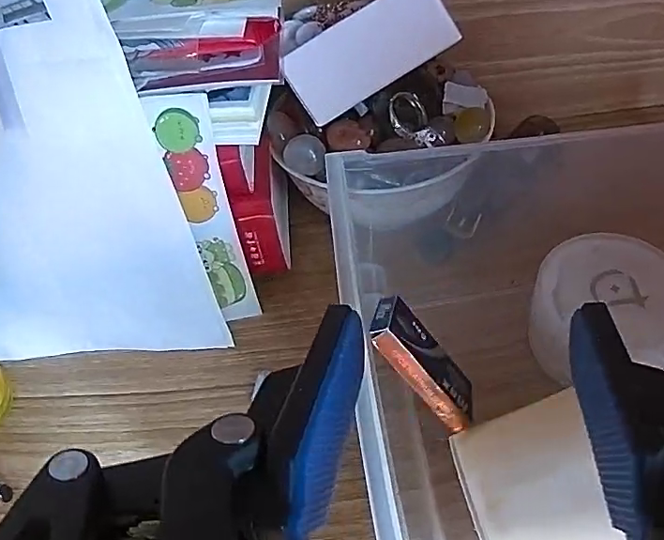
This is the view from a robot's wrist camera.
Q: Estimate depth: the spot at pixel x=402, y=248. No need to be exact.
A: ~25 centimetres
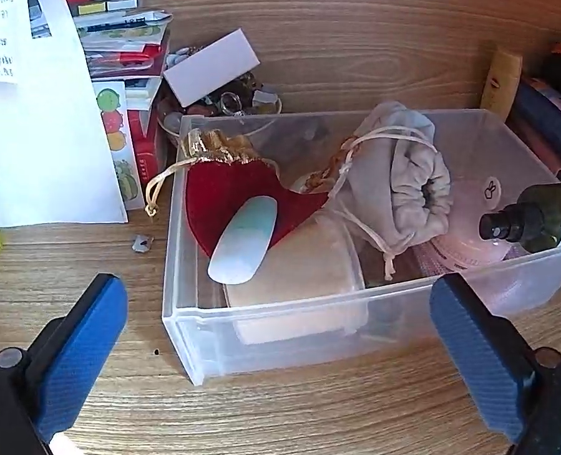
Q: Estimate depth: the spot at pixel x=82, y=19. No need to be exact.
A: ~23 centimetres
